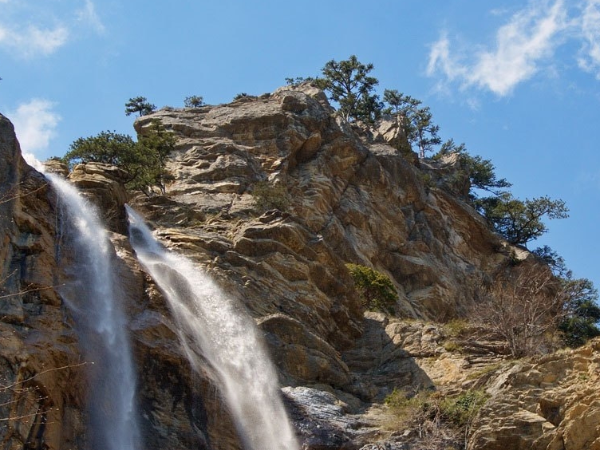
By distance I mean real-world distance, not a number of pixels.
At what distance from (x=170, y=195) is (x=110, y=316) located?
52.4 ft

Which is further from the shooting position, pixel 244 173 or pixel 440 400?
pixel 244 173

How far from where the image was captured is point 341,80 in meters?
60.1

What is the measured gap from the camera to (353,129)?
5069 cm

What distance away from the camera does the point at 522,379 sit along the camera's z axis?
1859cm

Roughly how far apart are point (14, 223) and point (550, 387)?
14.0 m

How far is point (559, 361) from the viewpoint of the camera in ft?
61.4

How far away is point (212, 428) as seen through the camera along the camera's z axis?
21.3 metres

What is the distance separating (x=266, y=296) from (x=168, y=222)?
24.2ft

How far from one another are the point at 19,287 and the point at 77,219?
487cm

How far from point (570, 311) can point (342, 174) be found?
13.6 m

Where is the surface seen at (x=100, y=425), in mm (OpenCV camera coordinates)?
(-4577, 4618, 19251)

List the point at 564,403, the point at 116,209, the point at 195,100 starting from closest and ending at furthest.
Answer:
1. the point at 564,403
2. the point at 116,209
3. the point at 195,100

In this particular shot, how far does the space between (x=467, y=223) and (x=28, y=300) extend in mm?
33339

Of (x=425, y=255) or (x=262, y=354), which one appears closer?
(x=262, y=354)

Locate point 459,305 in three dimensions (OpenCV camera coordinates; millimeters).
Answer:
(8107, 4089, 41227)

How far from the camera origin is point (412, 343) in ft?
98.3

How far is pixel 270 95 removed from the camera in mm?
48411

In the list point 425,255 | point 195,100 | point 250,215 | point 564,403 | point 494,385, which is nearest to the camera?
point 564,403

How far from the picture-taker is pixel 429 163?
57.1m

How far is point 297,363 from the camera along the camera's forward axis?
26225 mm

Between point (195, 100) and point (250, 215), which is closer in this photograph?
point (250, 215)

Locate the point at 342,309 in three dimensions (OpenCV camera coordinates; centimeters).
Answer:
(162, 322, 3095)
